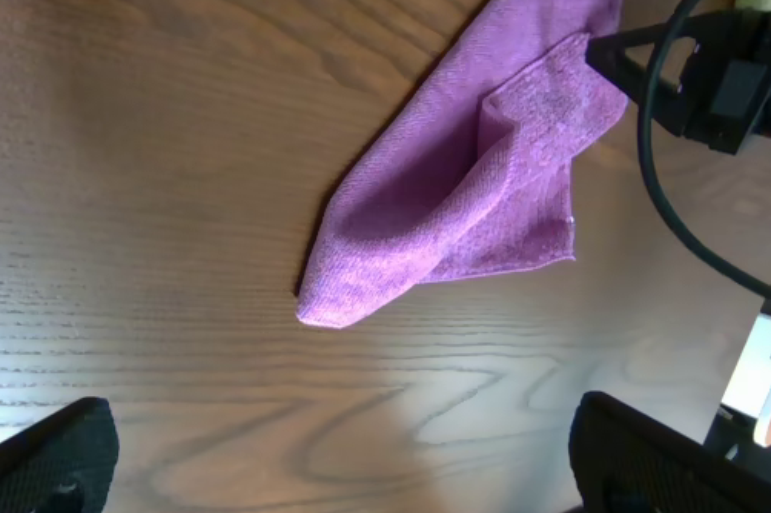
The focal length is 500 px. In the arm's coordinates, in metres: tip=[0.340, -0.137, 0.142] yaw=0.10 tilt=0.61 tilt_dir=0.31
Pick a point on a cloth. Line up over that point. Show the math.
Cloth: at (447, 209)
Going straight down, the gripper lands at: (133, 221)
Offset right in the image ≈ 0.168 m
Offset up in the image ≈ -0.013 m (measured parallel to the ground, though from here the point appears above the landing spot)
Image right, in the arm's axes = (cos(yaw), sin(yaw)) = (cos(0.10), sin(0.10)) = (0.995, 0.100)
Image up, in the arm's axes = (-sin(yaw), cos(yaw)) = (-0.100, 0.995)
Move = offset right × image right + offset up × image up = 0.168 × (0.995, 0.100) + (-0.013) × (-0.100, 0.995) = (0.168, 0.004) m
Target = tip + move = (0.340, -0.137) + (0.168, 0.004) = (0.508, -0.133) m
Length of the move = √(0.168² + 0.004²) = 0.168 m
Already lined up (within 0.02 m)? 0.168 ≥ 0.02, so no
